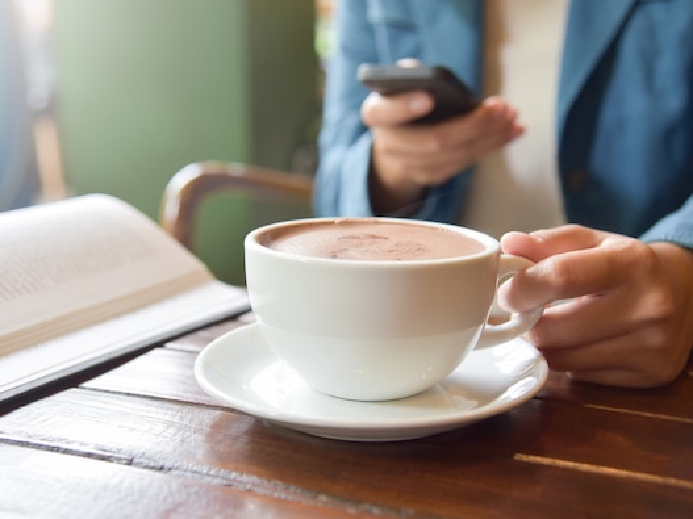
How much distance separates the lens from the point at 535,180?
1.07 m

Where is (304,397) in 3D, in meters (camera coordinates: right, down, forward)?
(-0.02, 0.08, 0.43)

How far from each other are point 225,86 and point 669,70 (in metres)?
1.04

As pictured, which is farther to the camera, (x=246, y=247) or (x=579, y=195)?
(x=579, y=195)

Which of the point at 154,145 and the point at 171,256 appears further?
the point at 154,145

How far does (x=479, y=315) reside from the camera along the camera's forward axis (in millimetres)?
420

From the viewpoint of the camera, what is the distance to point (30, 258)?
621 millimetres

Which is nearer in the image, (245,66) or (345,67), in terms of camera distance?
(345,67)

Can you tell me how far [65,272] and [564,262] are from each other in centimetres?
39

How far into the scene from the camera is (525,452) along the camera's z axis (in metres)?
0.40

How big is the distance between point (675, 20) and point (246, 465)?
797mm

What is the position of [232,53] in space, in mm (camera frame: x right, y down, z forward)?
(-254, -458, 1704)

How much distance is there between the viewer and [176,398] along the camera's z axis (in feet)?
1.53

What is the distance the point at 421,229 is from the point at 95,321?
284 mm

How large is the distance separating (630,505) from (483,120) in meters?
0.55

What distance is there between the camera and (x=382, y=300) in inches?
15.2

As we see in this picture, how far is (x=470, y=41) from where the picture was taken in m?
1.04

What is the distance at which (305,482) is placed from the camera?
0.36 m

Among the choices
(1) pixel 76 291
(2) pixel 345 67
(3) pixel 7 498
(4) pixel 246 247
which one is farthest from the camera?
(2) pixel 345 67

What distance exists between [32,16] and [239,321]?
1907 mm

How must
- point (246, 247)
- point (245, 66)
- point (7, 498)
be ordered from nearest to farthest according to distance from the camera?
point (7, 498) < point (246, 247) < point (245, 66)

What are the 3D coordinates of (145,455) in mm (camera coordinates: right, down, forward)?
(-102, 99, 389)

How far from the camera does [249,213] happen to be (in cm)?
178
